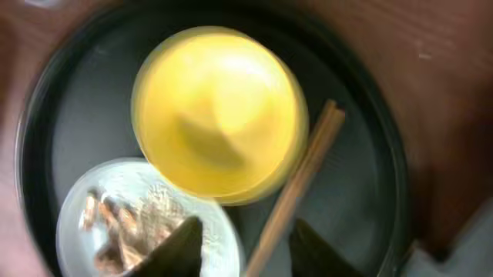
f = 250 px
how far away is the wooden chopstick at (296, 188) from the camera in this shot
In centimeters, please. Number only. 22.2
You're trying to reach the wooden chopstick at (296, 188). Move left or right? right
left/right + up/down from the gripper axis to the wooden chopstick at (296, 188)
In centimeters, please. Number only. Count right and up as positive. [4.6, -6.3]
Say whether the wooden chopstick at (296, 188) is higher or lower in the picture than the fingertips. higher
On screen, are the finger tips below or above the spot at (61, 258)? above
